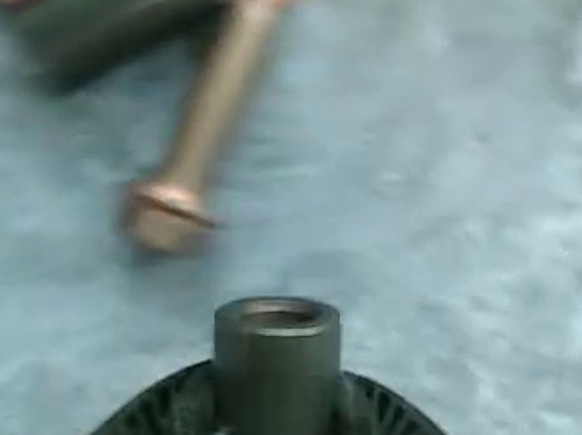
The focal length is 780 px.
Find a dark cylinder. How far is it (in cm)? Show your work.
Pixel: (276, 345)
Edges: (220, 430), (330, 430)
Span in the image = 330 - 220 = 110 px
Real span ≈ 1.6 cm
Depth = focal length * real span / span in the image = 780 * 1.6 / 110 = 11.3 cm
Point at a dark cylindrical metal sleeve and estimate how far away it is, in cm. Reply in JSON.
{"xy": [142, 0], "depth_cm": 13.4}
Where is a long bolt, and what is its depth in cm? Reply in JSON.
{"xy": [168, 218], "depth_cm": 13.5}
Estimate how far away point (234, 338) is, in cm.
11.1
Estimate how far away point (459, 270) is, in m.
0.150
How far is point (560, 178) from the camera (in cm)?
14.9
